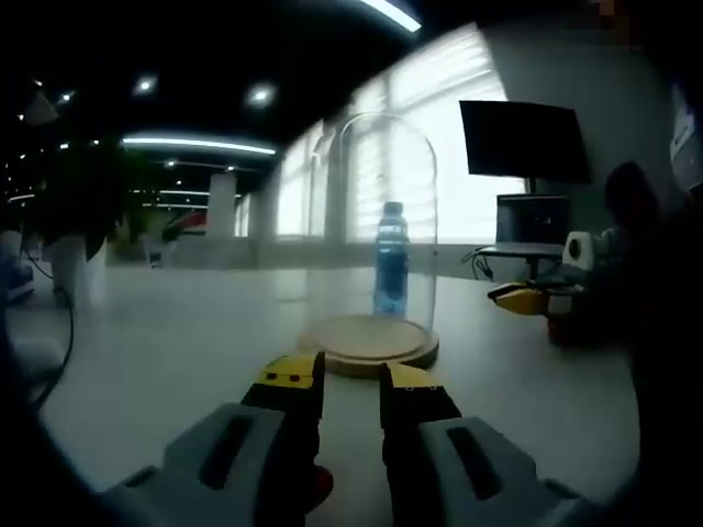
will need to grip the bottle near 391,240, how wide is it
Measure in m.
Close to 0.033 m.
